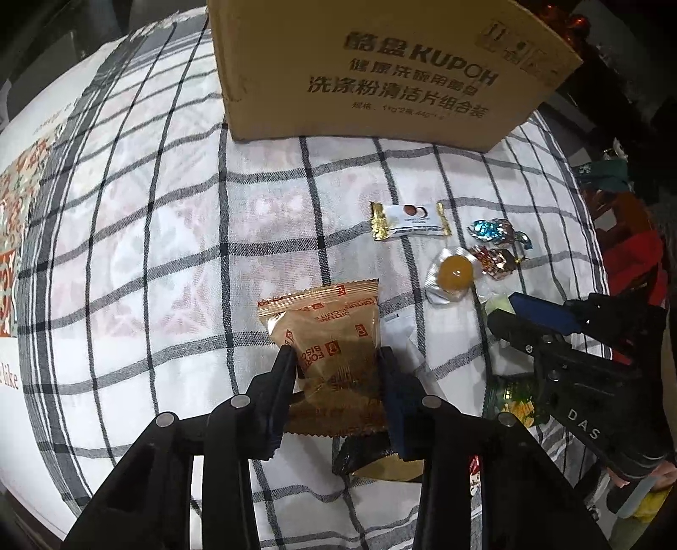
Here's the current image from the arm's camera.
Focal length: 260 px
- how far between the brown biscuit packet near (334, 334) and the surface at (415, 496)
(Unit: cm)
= 14.1
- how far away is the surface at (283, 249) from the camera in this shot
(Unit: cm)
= 15.4
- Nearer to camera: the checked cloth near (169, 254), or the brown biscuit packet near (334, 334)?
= brown biscuit packet
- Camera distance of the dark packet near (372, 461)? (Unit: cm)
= 12.8
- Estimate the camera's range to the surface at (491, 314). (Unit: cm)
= 14.1
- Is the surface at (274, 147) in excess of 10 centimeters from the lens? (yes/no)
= Yes.
